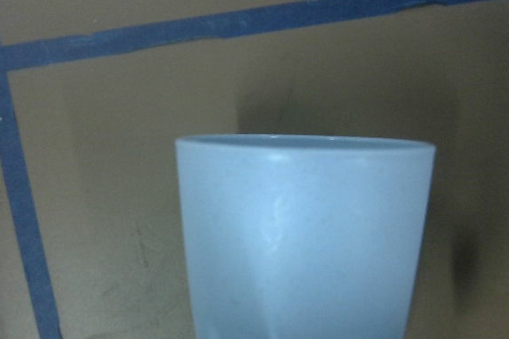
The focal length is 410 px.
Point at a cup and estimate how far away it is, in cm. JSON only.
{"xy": [304, 225], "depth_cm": 9.9}
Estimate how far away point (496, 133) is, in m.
0.173
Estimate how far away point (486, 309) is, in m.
0.183
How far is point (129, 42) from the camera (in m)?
0.164
